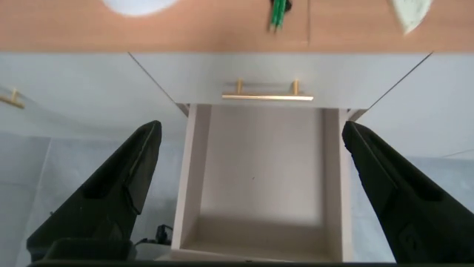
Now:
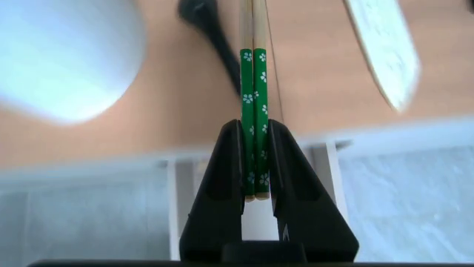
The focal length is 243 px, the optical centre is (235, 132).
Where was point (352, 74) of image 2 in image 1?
[377, 4]
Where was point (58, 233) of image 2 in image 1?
[70, 182]
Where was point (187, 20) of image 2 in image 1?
out of view
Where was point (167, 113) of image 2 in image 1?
[207, 19]
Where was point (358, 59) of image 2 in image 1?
out of view
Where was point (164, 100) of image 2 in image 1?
[206, 9]
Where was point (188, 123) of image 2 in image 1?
[223, 29]
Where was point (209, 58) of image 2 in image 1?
out of view
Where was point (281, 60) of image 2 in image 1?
out of view
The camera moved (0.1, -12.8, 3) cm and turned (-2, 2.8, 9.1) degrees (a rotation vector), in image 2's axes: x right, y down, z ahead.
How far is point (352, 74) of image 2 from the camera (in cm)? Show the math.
In image 1: (377, 4)
Lens distortion: small
With the camera's turn undone = (377, 4) rotated by (2, -2.8, -9.1) degrees = (342, -24)
Shift in y = -24 − 74 = -98 px
Pixels from centre = -24 − 132 = -156 px
Depth = (focal length × move down − pixels from centre × move ahead) ÷ shift = (243 × (-12.8) − (-156) × 3) ÷ (-98) = (-3110.4 − (-468)) ÷ (-98) = -2642.4 ÷ (-98) = 27.0 cm
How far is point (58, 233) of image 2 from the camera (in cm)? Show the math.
In image 1: (70, 182)
Lens distortion: small
With the camera's turn undone = (70, 182) rotated by (2, -2.8, -9.1) degrees = (63, 202)
Shift in y = 202 − 233 = -31 px
Pixels from centre = 202 − 132 = 70 px
Depth = (focal length × move down − pixels from centre × move ahead) ÷ shift = (243 × (-12.8) − 70 × 3) ÷ (-31) = (-3110.4 − 210) ÷ (-31) = -3320.4 ÷ (-31) = 107.1 cm
